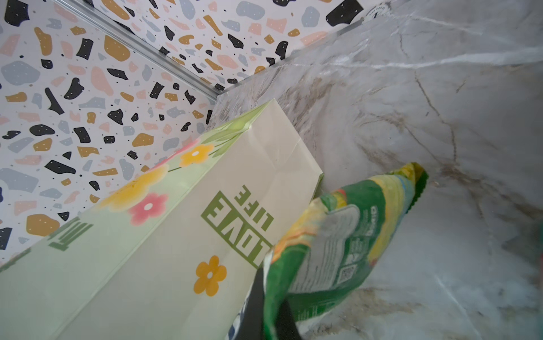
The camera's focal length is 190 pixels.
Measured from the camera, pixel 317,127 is 11.0 inches away.
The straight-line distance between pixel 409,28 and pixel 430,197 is 7.4 inches.
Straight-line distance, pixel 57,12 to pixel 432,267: 34.3 inches.
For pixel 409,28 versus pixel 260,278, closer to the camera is pixel 260,278.
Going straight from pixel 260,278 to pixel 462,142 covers 7.5 inches.
